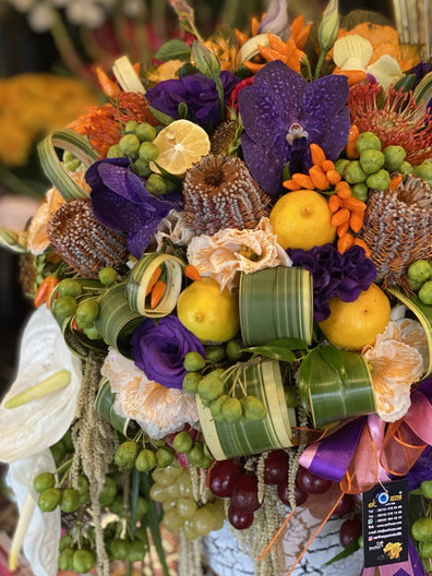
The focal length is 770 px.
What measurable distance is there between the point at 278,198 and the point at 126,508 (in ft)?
1.26

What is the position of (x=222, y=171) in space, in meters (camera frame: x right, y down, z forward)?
(0.01, -0.10, 0.67)

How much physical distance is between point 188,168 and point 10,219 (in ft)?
4.81

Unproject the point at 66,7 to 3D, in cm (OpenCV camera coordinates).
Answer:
(-49, -91, 251)

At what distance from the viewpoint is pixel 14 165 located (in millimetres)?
2311

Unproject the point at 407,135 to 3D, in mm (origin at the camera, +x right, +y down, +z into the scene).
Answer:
(168, -133, 678)

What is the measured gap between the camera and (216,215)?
26.1 inches

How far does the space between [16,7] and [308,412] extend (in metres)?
2.27

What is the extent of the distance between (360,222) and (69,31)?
2.20 metres

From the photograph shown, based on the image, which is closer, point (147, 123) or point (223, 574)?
point (147, 123)

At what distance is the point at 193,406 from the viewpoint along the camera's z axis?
0.70 metres

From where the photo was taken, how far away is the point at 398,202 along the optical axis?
64cm

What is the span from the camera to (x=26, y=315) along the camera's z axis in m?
2.82

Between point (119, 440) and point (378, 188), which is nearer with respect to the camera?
point (378, 188)

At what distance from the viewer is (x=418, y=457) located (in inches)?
27.6

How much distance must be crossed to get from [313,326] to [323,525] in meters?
0.20

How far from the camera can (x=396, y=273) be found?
26.9 inches

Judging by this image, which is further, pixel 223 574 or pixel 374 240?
pixel 223 574

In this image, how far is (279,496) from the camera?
0.71 m

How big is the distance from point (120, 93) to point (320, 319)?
33cm

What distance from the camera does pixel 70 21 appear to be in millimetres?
2564
